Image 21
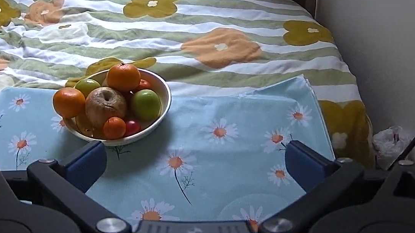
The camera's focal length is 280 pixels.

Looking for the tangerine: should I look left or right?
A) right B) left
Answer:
B
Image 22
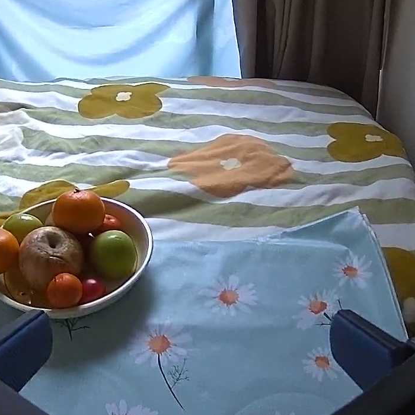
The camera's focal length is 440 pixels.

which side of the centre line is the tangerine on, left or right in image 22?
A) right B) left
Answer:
B
